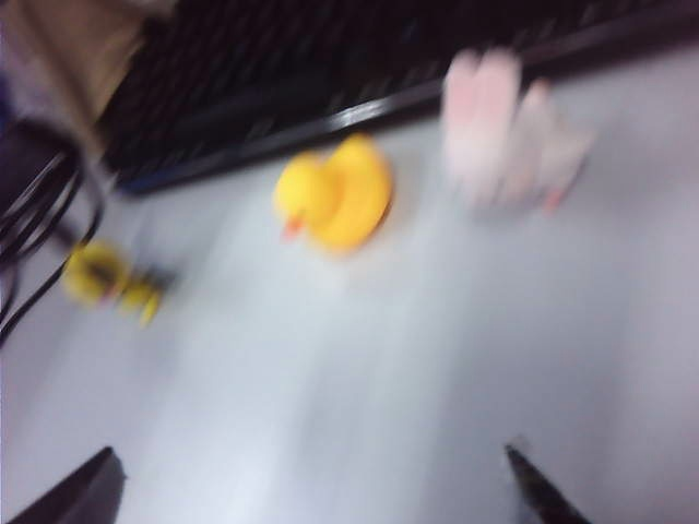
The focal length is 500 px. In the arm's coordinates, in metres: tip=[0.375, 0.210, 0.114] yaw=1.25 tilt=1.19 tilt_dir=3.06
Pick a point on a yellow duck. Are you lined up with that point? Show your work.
Yellow duck: pixel (333, 195)
Where the gripper would land, going straight down: (465, 508)
Offset right in the image ≈ -0.033 m
Offset up in the image ≈ 0.115 m
Image right, in the arm's axes = (cos(yaw), sin(yaw)) = (cos(1.25), sin(1.25)) = (0.315, 0.949)
Image up, in the arm's axes = (-sin(yaw), cos(yaw)) = (-0.949, 0.315)
Move = offset right × image right + offset up × image up = -0.033 × (0.315, 0.949) + 0.115 × (-0.949, 0.315) = (-0.120, 0.005) m
Goal = tip + move = (0.375, 0.210) + (-0.120, 0.005) = (0.255, 0.215) m
Distance to move = √((-0.120)² + 0.005²) = 0.120 m
Lined up (within 0.02 m)? 0.120 ≥ 0.02, so no
